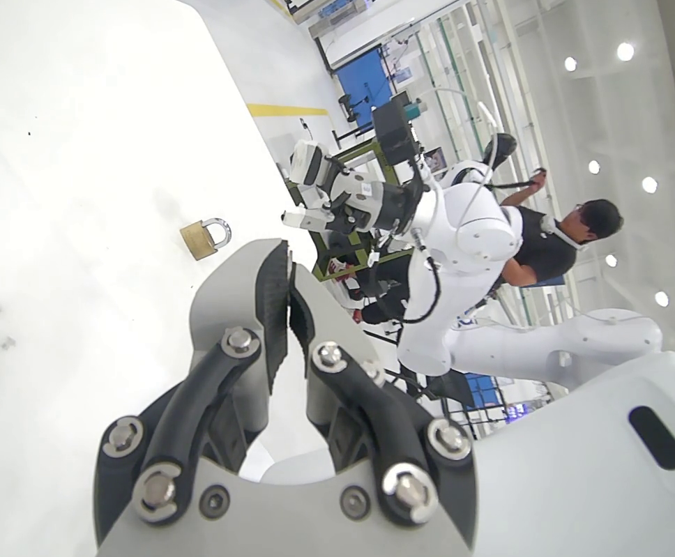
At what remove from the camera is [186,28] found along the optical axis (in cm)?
54.3

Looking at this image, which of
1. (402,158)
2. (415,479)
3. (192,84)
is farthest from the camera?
(192,84)

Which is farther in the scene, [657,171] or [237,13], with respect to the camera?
[657,171]

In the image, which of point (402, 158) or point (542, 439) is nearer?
point (402, 158)

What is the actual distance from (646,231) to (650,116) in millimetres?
1468

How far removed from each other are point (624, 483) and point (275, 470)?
0.394 m

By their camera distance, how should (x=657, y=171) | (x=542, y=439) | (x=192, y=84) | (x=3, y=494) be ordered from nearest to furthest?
(x=3, y=494)
(x=542, y=439)
(x=192, y=84)
(x=657, y=171)

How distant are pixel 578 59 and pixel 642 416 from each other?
5.552m

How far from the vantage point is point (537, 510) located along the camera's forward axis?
322 millimetres

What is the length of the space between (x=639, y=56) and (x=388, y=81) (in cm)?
292.5

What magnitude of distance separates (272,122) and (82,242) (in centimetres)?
274.5

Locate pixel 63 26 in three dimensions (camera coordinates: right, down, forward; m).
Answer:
(-0.293, -0.273, 0.298)

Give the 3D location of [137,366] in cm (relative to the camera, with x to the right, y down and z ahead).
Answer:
(-18.3, 8.2, 28.6)

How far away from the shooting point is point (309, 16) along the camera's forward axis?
4405mm

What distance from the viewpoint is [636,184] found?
170.07 inches

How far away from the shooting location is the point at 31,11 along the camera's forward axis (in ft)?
0.869

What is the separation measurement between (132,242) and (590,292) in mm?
6481

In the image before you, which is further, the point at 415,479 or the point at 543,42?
the point at 543,42

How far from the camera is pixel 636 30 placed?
3372 millimetres

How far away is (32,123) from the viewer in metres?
0.247

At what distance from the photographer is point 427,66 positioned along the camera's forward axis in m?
5.072

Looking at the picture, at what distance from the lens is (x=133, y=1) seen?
0.421 m

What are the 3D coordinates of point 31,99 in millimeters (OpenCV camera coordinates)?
(-273, -161, 250)
